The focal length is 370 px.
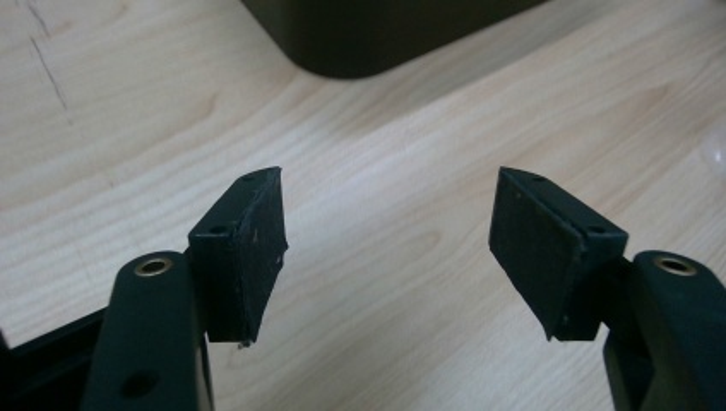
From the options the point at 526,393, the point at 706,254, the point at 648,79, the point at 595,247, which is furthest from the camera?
the point at 648,79

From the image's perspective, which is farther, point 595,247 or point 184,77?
point 184,77

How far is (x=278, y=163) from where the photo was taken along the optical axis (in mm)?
187

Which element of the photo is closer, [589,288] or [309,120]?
[589,288]

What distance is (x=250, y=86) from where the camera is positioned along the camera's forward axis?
0.208 metres

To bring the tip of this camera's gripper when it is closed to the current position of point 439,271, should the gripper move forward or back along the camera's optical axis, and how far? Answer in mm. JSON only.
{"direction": "forward", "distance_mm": 57}

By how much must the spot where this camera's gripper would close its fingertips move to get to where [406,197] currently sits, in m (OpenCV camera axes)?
(0.012, -0.006, 0.073)

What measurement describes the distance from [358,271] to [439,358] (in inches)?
1.93

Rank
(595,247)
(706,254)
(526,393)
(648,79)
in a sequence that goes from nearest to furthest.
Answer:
(595,247), (526,393), (706,254), (648,79)

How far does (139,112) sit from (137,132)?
14 millimetres

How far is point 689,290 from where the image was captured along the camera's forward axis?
63 millimetres

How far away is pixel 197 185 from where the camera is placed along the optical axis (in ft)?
0.582

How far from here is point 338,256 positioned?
168 millimetres

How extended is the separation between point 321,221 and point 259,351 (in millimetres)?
61

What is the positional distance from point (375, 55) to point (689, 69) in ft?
0.705

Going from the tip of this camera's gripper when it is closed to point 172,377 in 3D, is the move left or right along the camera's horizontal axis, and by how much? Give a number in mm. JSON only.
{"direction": "left", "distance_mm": 36}

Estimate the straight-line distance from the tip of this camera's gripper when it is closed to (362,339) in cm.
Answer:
6.8

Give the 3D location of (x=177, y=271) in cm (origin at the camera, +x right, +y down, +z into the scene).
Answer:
(-3.6, 1.3, 7.2)

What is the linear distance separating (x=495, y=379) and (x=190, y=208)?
152 millimetres

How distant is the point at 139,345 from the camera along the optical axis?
0.184 feet

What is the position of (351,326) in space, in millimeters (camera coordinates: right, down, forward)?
(-5, 50, 155)

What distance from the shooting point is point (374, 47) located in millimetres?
201

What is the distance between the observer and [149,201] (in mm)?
172

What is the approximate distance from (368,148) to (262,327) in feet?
0.334

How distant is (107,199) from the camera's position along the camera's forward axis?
0.170 m

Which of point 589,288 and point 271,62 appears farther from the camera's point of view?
point 271,62

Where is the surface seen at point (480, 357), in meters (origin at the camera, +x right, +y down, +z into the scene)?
(0.048, 0.063, 0.153)
